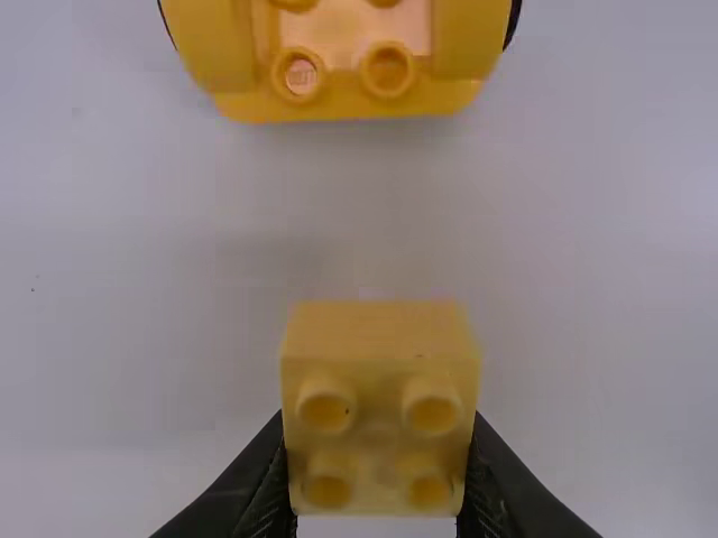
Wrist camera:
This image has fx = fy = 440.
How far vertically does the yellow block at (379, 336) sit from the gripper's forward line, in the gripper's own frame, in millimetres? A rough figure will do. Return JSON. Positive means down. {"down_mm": -26}
